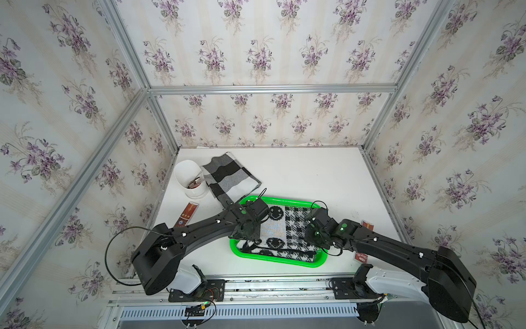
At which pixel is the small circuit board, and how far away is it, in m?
(193, 310), 0.720 m
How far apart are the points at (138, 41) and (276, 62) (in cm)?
57.7
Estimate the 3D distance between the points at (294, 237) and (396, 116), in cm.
79.9
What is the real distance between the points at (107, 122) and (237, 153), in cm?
63.2
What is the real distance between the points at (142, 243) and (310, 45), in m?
0.928
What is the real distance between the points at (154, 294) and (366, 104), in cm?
118.0
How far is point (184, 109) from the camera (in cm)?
106.8
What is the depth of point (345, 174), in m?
1.112
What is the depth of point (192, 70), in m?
0.921
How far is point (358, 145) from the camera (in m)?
1.277
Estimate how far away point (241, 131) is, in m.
1.191
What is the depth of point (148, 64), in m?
0.889
